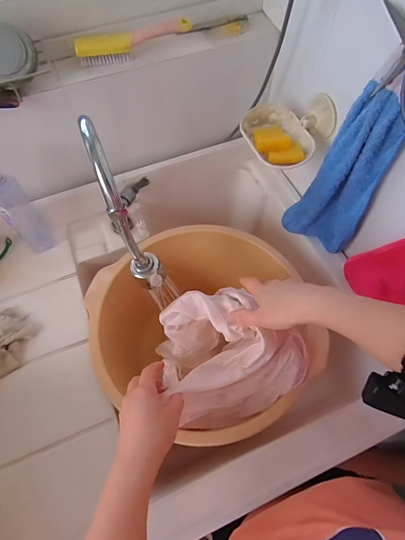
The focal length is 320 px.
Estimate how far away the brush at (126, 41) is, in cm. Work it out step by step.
Edge pixels: (74, 50), (192, 27)
Real size across the line of sight ~ 18.7 cm
Size in pixels = sqrt((192 - 74)**2 + (50 - 27)**2) = 120 px
Distance from the camera = focal length * real size / size in pixels = 320 * 18.7 / 120 = 49.9 cm
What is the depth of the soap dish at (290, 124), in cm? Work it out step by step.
Edge pixels: (239, 129), (335, 129)
Real size across the line of sight ~ 15.7 cm
Size in pixels = 335 - 239 = 96 px
Distance from the camera = focal length * real size / size in pixels = 320 * 15.7 / 96 = 52.3 cm
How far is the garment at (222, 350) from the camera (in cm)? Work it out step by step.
Edge pixels: (156, 352), (306, 352)
Real size across the line of sight ~ 23.3 cm
Size in pixels = 306 - 156 = 150 px
Distance from the camera = focal length * real size / size in pixels = 320 * 23.3 / 150 = 49.7 cm
